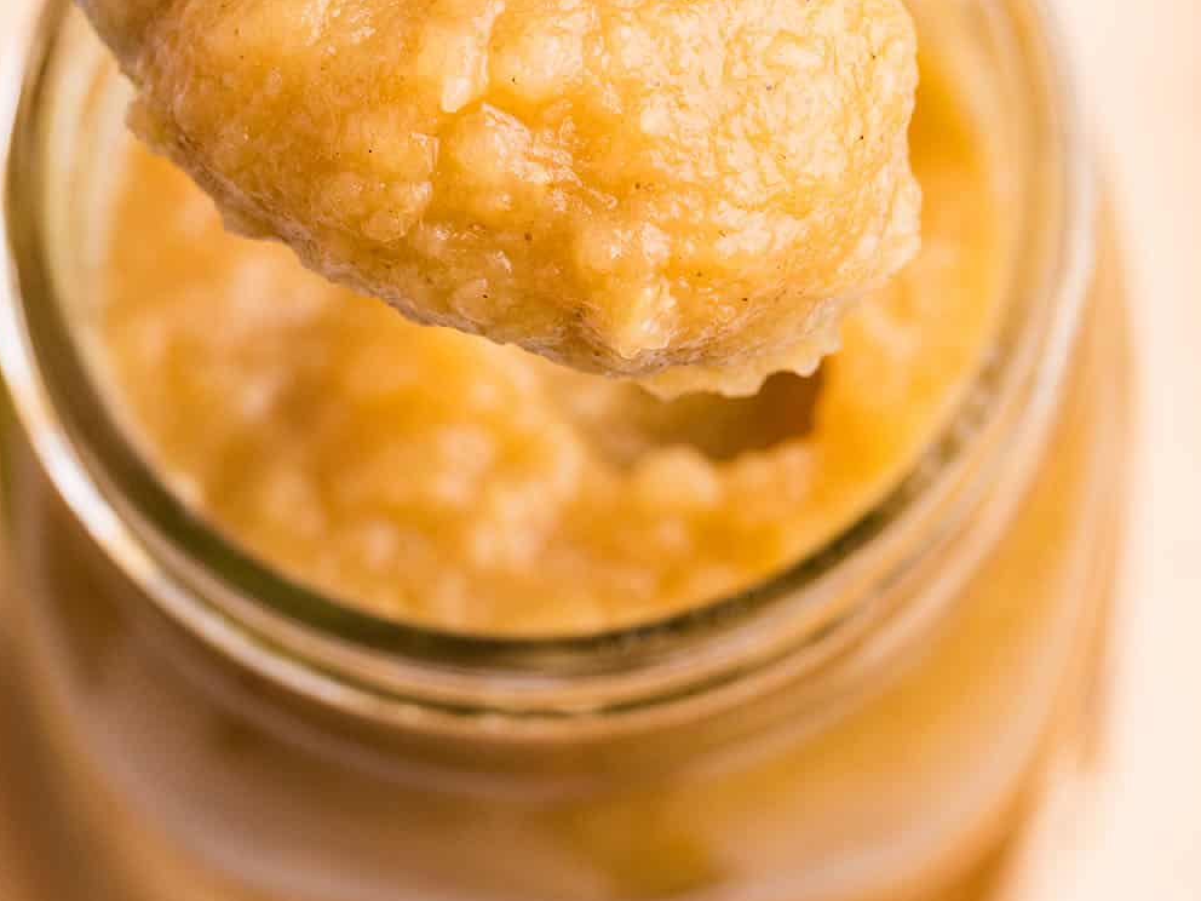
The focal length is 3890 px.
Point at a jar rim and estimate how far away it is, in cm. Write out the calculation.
Pixel: (546, 659)
Endpoints: (88, 527), (1089, 248)
Size in the image = √((1089 − 88)² + (527 − 248)²) = 1039 px
Actual size ≈ 6.7 cm
Depth = focal length × actual size ÷ size in the image = 3890 × 6.7 ÷ 1039 = 25.1 cm
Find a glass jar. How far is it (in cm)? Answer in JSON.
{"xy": [624, 753], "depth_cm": 25.7}
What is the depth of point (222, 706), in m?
0.269
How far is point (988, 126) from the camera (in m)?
0.268
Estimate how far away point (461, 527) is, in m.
0.253
